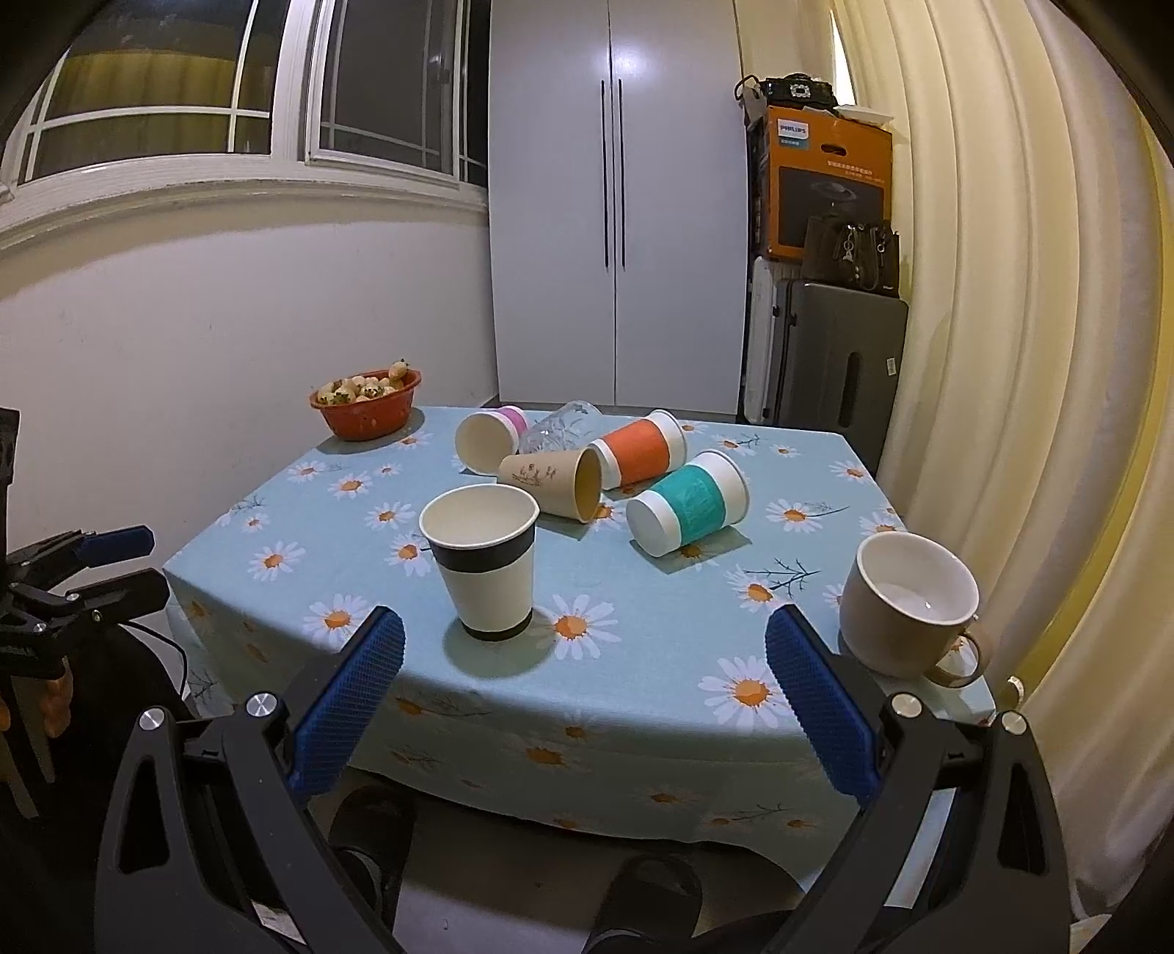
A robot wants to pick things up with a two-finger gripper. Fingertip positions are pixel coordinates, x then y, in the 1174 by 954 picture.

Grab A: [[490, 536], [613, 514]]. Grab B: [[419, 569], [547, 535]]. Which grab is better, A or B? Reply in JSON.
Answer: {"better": "B", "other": "finger_hits_object"}

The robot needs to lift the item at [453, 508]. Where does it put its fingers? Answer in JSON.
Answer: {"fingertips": [[419, 561], [550, 539]]}

